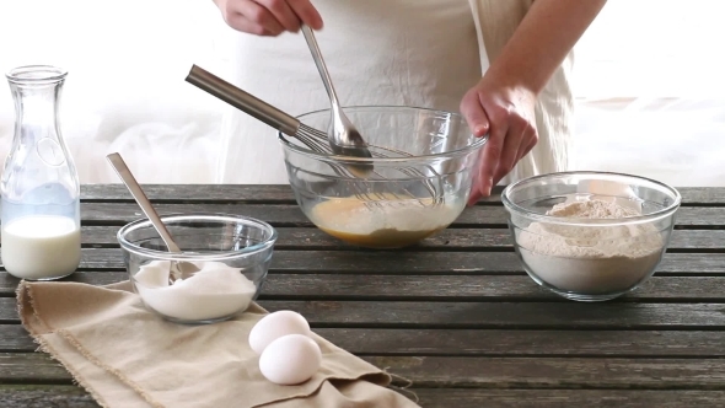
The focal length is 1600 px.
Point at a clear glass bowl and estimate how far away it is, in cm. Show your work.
Pixel: (395, 181)
Edge pixels: (294, 191), (476, 161)
Apparent size = √((476 − 294)² + (191 − 161)²) = 184 px
True size ≈ 19.3 cm
Depth = focal length × true size / apparent size = 1600 × 19.3 / 184 = 167.8 cm
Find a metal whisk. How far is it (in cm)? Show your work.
Pixel: (309, 134)
Edge pixels: (188, 75), (441, 203)
Apparent size = √((441 − 188)² + (203 − 75)²) = 284 px
True size ≈ 29.8 cm
Depth = focal length × true size / apparent size = 1600 × 29.8 / 284 = 167.9 cm
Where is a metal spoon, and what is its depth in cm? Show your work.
Pixel: (339, 119)
Edge pixels: (304, 25), (363, 175)
Apparent size = √((363 − 304)² + (175 − 25)²) = 161 px
True size ≈ 17.2 cm
Depth = focal length × true size / apparent size = 1600 × 17.2 / 161 = 170.9 cm
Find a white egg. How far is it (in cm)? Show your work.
Pixel: (290, 359)
Edge pixels: (259, 369), (321, 352)
Apparent size = √((321 − 259)² + (369 − 352)²) = 64 px
True size ≈ 5.5 cm
Depth = focal length × true size / apparent size = 1600 × 5.5 / 64 = 137.5 cm
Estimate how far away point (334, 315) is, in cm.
152.6
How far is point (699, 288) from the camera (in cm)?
159.5
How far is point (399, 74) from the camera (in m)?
2.024
